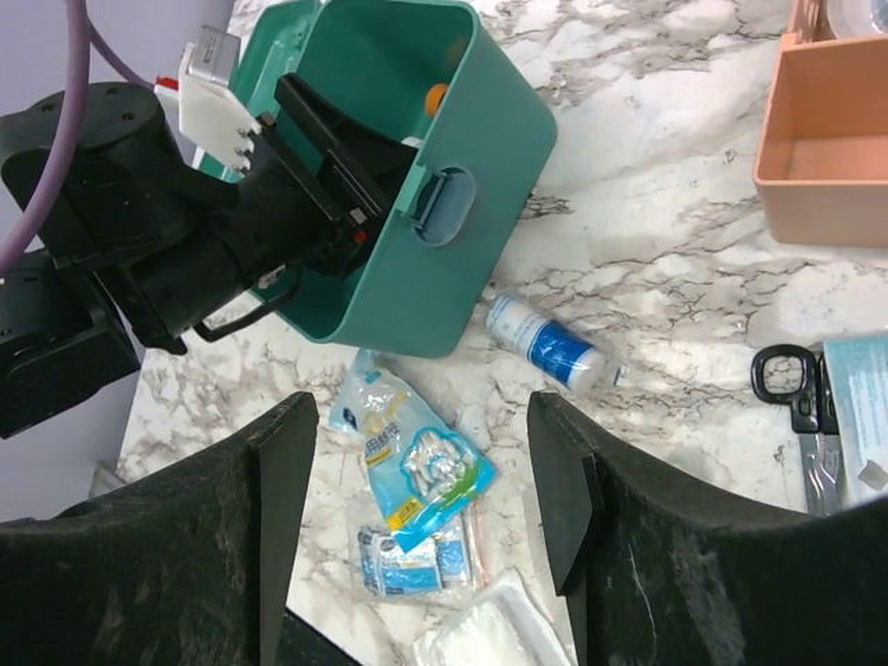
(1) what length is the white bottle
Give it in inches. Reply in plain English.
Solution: The estimate for the length of the white bottle is 3.3 in.
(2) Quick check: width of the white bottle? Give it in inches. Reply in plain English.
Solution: The estimated width of the white bottle is 1.2 in.
